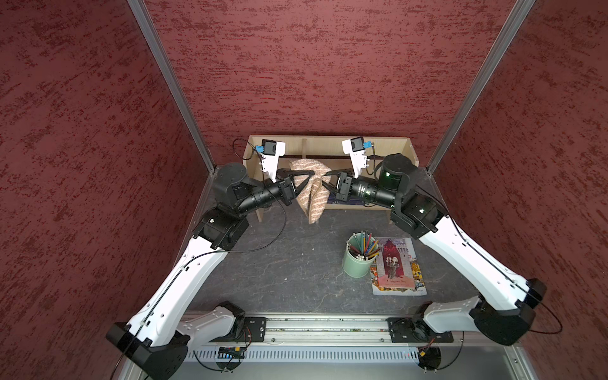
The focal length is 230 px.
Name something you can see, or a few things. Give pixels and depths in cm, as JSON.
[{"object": "mint green pencil cup", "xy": [361, 249], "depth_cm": 82.9}, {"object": "bundle of coloured pencils", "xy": [364, 249], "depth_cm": 82.5}]
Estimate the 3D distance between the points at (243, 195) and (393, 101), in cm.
80.3
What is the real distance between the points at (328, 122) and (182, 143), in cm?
65.6
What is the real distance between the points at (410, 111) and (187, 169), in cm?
103.5
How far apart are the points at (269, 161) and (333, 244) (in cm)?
57.0
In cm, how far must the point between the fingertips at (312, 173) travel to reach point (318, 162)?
3.0
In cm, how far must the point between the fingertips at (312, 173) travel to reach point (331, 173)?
5.0
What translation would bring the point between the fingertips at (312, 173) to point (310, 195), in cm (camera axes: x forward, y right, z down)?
-1.2, -0.6, 5.4
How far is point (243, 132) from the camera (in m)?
1.10
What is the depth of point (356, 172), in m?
0.52
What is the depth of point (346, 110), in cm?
100.6
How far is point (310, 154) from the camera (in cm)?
88.0
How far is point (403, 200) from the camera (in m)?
0.47
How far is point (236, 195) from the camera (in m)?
0.45
